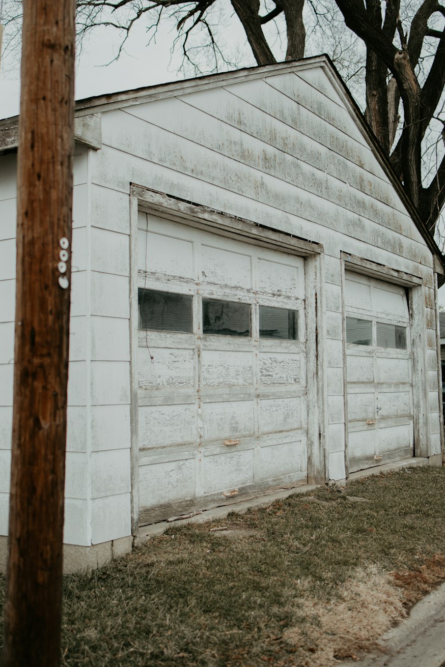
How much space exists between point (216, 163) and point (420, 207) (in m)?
7.96

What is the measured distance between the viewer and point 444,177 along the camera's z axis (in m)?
13.5

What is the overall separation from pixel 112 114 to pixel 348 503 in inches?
170

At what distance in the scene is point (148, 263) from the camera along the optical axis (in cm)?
573

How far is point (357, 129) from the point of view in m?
9.08

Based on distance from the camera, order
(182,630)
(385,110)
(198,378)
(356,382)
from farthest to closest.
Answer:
(385,110) → (356,382) → (198,378) → (182,630)

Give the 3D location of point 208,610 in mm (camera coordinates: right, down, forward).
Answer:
(-81, 1620, 4005)

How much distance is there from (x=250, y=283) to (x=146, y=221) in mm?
1610

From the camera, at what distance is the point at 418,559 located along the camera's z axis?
17.3 ft

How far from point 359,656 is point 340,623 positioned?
262mm

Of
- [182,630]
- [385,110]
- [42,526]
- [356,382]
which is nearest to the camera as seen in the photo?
[42,526]

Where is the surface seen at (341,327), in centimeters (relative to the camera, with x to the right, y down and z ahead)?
(143, -7, 815)

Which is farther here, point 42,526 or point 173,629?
point 173,629

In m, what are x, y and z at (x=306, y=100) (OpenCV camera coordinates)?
(1.00, -2.77, 8.02)

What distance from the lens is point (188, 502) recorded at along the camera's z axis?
600 cm

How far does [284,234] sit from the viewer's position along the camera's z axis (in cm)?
724

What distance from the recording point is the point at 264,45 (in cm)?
1654

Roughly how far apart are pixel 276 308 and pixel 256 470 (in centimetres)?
173

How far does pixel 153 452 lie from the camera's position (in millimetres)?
5687

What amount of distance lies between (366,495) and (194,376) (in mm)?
2542

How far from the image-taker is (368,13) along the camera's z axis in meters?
12.7

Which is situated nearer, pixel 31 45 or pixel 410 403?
pixel 31 45

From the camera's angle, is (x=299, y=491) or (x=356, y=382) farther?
(x=356, y=382)
